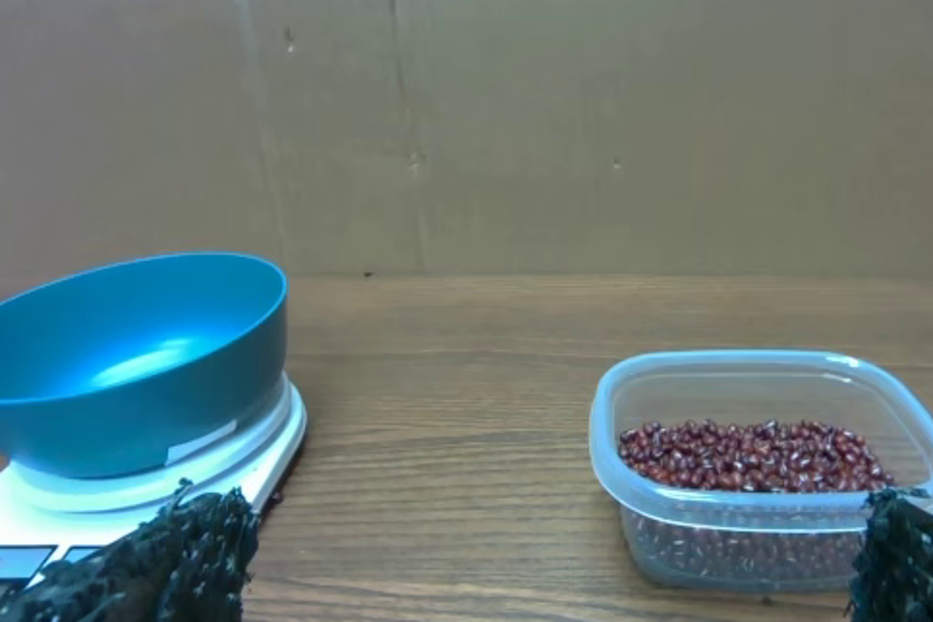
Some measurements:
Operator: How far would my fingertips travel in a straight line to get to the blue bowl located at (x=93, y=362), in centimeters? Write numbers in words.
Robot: Forty-two centimetres.
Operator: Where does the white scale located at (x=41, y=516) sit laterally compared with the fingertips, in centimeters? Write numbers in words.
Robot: Left by twenty-seven centimetres.
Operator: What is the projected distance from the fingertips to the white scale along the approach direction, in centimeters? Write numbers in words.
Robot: Seventeen centimetres.
